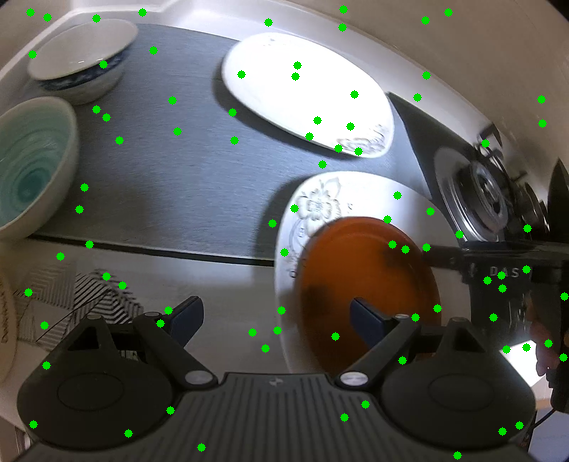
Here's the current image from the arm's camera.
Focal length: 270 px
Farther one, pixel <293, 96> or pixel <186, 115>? pixel <293, 96>
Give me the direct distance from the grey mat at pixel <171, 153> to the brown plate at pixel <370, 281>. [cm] roughly 19.0 cm
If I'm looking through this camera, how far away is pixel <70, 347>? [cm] roughly 6.4 cm
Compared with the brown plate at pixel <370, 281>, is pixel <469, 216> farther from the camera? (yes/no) yes
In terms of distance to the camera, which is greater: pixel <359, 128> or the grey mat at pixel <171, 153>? pixel <359, 128>
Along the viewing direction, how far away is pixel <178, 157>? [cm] roughly 19.8 cm
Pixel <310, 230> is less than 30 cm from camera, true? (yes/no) yes
